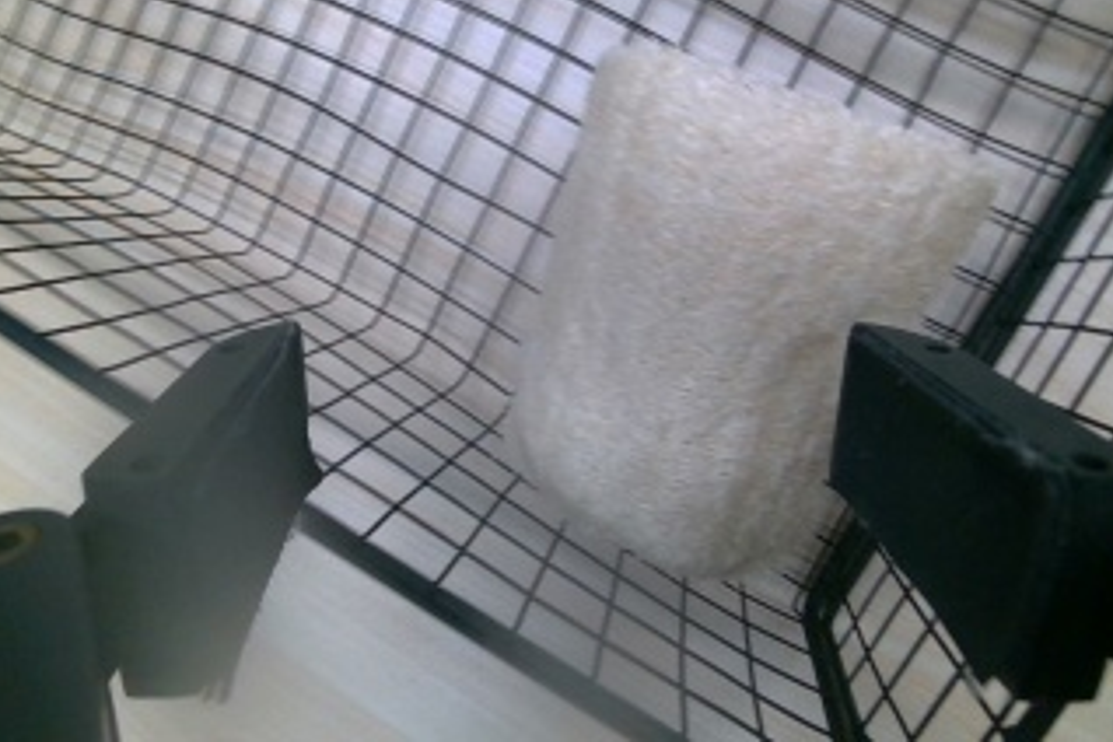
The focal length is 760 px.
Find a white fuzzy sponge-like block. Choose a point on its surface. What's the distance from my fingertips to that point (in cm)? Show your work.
Where the fingertips would meet: at (562, 379), depth ~ 11.2 cm
White fuzzy sponge-like block: at (764, 222), depth ~ 10.5 cm
Ahead = object depth - fingertip depth = 10.5 - 11.2 = -0.7 cm
Right of the fingertips ~ 2.7 cm
Down from the fingertips ~ -2.2 cm
Straight-line distance = sqrt(ahead**2 + right**2 + down**2) = sqrt((-0.7)**2 + 2.7**2 + (-2.2)**2) = 3.6 cm
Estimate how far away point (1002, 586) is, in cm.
6.7
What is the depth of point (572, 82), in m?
0.176
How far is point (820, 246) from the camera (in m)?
0.105
